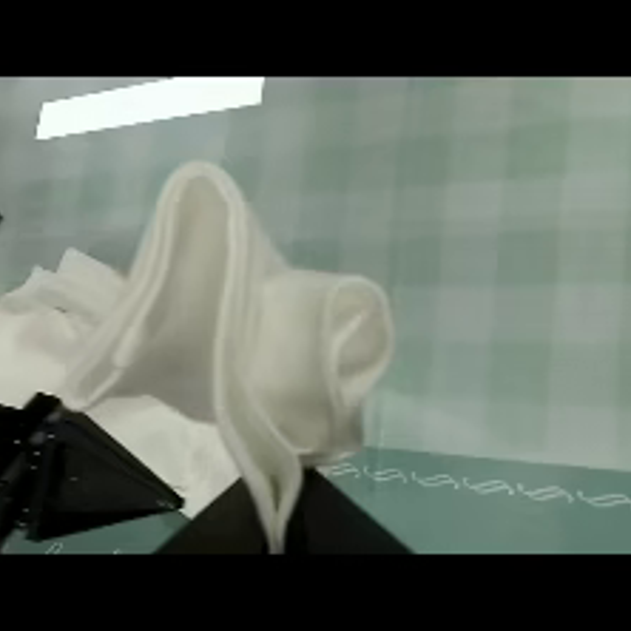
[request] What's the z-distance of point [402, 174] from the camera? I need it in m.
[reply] About 0.495m.
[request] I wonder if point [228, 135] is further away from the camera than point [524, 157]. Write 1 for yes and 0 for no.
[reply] 1
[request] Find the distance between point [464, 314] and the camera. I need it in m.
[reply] Looks like 0.453m.
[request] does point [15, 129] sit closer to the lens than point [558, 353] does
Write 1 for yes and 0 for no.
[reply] 0
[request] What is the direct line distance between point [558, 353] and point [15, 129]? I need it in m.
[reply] Around 0.583m, point to point.
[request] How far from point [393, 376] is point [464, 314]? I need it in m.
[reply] Roughly 0.065m in a straight line.
